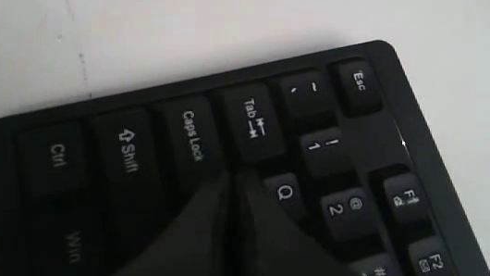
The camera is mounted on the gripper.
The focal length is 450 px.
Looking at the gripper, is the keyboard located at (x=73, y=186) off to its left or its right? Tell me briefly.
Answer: Left, I think.
